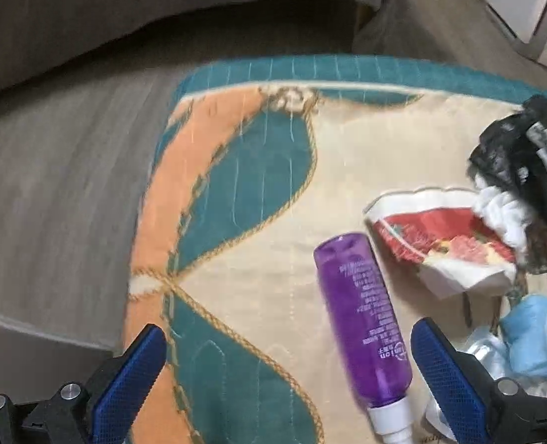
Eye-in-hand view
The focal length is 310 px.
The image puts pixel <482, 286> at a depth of 12.5 centimeters.
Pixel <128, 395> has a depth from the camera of 7.3 centimeters.
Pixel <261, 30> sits 70.5 centimeters from the camera.
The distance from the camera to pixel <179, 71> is 65.2 centimeters.
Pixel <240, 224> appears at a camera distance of 19.3 centimeters.
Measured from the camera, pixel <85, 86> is 70.0 centimeters away.
